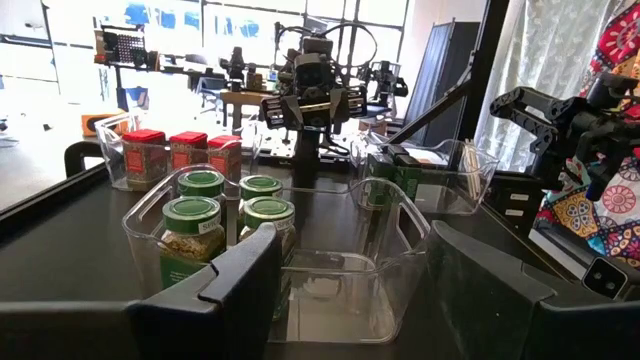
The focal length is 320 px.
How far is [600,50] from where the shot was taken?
6.868 feet

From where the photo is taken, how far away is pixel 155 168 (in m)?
0.501

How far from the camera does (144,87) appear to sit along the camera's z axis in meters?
3.215

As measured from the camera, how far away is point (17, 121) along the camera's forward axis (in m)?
3.012

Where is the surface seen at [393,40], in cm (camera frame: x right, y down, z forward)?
(74.8, -151.1, 341.6)

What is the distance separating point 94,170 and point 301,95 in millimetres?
339

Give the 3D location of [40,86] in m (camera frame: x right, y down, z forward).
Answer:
(-2.902, -0.992, 3.290)

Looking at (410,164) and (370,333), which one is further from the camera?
(410,164)

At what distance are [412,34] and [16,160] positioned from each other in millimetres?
3578

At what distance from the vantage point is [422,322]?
288 millimetres

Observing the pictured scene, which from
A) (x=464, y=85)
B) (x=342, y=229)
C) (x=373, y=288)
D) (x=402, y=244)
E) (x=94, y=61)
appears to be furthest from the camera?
(x=94, y=61)

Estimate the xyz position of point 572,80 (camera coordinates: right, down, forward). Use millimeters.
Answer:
(1819, -748, 2333)

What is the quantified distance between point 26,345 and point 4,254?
38.5cm

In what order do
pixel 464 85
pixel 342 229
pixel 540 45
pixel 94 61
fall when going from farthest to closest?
pixel 94 61 > pixel 540 45 > pixel 464 85 > pixel 342 229

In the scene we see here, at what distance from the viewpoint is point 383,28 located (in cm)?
336.5

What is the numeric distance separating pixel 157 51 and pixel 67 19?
910 millimetres

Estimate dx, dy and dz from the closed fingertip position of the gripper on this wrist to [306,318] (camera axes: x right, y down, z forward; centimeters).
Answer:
(-2.3, 9.0, 15.1)

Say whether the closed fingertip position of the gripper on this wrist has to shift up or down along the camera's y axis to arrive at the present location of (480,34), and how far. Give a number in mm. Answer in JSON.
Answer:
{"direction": "up", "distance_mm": 325}

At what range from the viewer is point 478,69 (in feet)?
2.221

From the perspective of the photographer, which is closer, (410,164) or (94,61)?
(410,164)

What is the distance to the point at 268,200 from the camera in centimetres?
26.0

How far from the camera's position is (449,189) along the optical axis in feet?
1.845

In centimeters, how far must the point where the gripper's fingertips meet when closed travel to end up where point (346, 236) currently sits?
29.8

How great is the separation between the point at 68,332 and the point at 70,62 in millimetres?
4254

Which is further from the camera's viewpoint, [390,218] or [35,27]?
[35,27]

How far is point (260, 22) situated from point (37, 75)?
2.340m

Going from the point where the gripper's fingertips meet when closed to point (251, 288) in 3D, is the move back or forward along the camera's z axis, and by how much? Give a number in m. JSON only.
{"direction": "back", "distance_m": 0.037}
